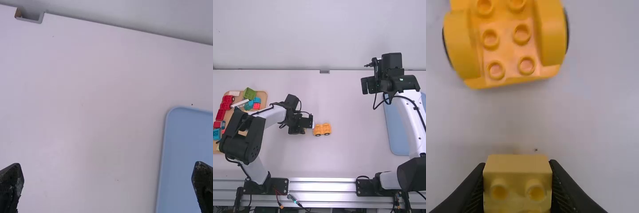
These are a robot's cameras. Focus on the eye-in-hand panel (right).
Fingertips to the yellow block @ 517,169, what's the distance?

Around 1.6 cm, I'd say.

